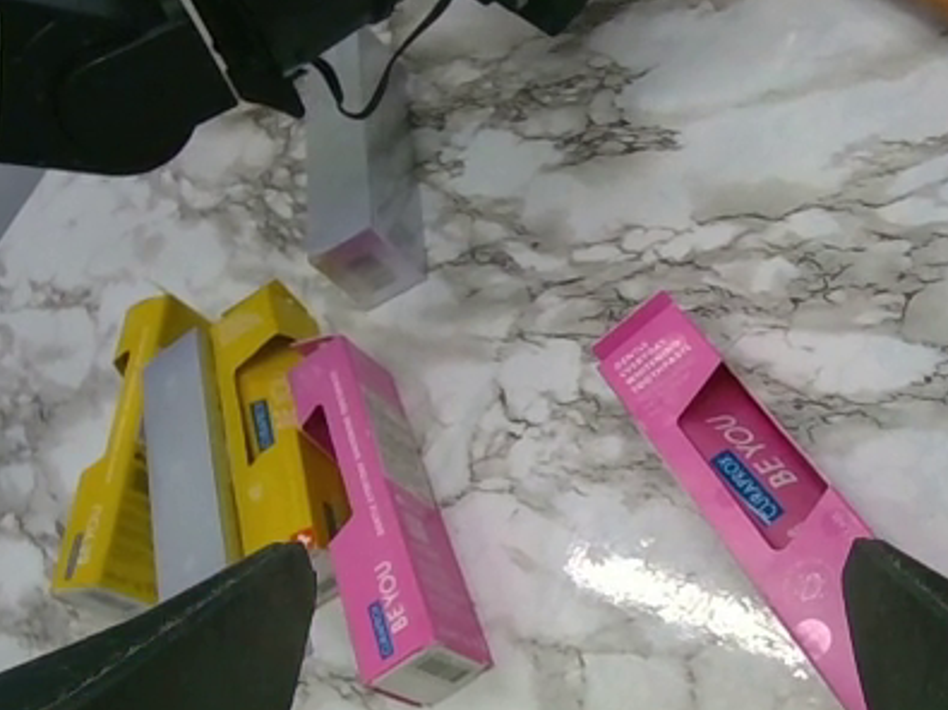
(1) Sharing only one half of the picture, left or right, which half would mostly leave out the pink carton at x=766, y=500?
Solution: Left
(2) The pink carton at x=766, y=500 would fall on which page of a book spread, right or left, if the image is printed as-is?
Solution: Right
